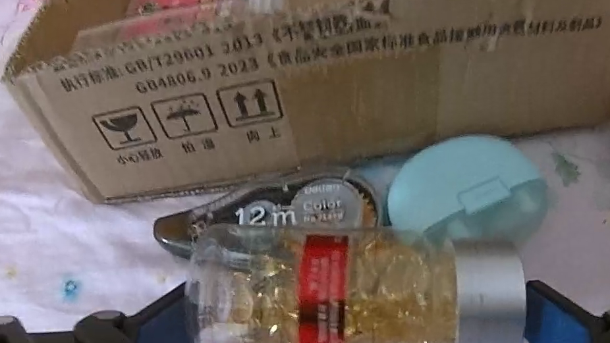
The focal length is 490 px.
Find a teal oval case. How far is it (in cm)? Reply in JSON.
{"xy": [466, 187], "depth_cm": 16.4}
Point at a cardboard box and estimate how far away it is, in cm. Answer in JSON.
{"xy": [381, 57], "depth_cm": 15.4}
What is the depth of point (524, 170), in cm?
16.9
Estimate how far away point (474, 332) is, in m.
0.119
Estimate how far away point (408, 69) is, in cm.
16.0
